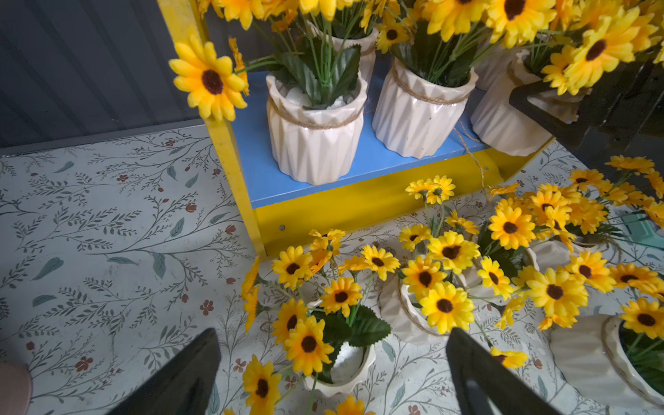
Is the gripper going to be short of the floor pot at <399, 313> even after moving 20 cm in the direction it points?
no
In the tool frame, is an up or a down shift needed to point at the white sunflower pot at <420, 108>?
up
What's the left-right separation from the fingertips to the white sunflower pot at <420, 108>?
8.7 cm right
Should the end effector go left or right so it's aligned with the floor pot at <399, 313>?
right
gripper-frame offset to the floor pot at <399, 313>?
7.9 cm right, 13.6 cm down and 12.6 cm forward
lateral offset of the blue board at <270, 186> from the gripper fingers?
6.0 cm left
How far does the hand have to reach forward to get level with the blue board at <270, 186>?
15.3 cm
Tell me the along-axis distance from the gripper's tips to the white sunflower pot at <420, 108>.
18.3 cm
